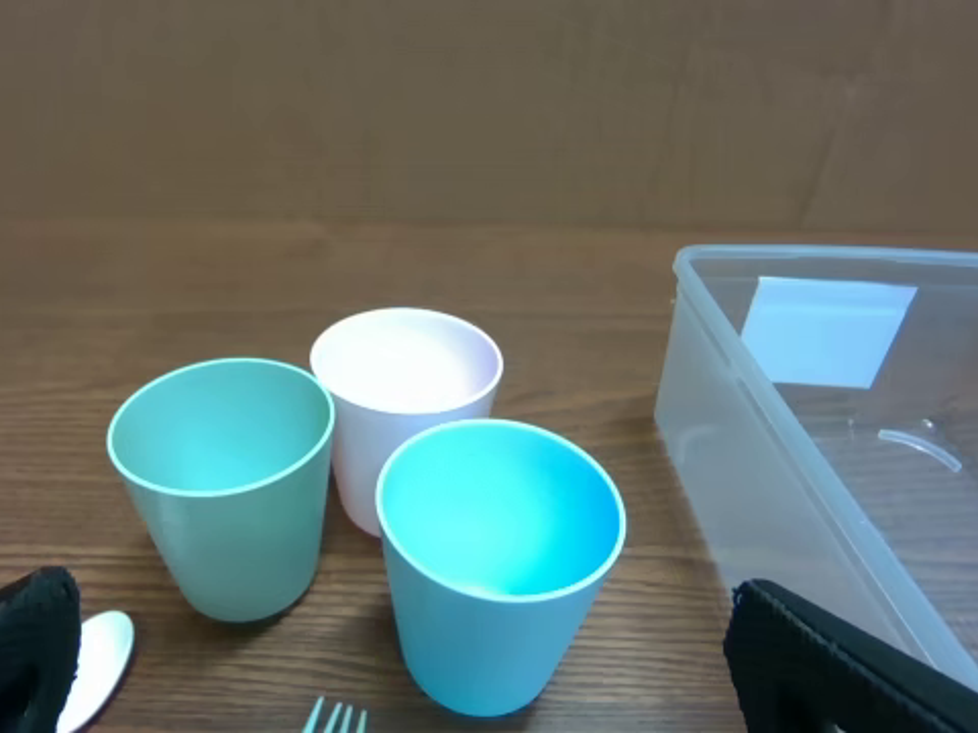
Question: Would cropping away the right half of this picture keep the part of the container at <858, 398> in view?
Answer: no

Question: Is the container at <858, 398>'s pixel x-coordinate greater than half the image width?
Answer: yes

